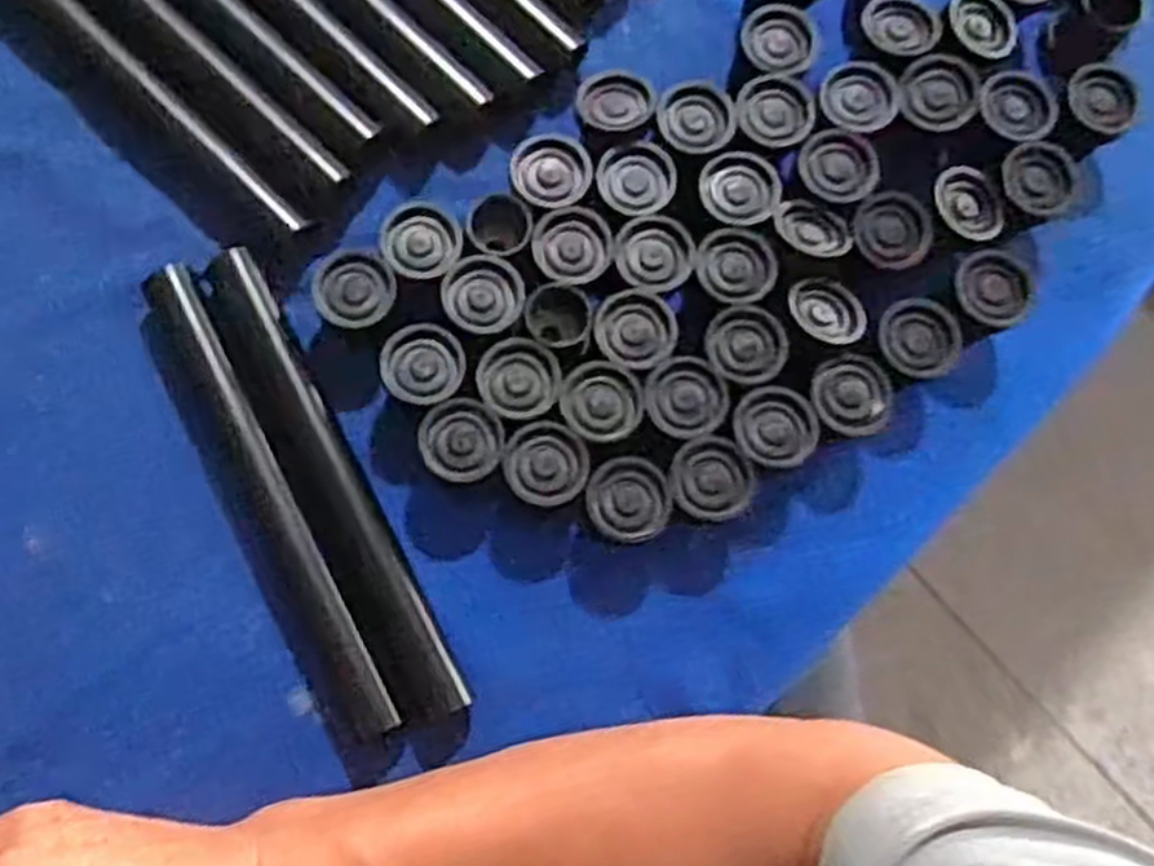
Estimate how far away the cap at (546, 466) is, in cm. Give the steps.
Endpoints: (501, 468), (591, 467)
Actual span ≈ 3.9 cm
Apparent span = √((591 - 501)² + (468 - 467)²) = 90 px
Focal length ≈ 1030 px
Depth = focal length × actual span / apparent span = 1030 × 3.9 / 90 = 44.6 cm
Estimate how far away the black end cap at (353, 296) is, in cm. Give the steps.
Endpoints: (309, 291), (398, 291)
Actual span ≈ 3.9 cm
Apparent span = 398 - 309 = 89 px
Depth = focal length × actual span / apparent span = 1030 × 3.9 / 89 = 45.1 cm
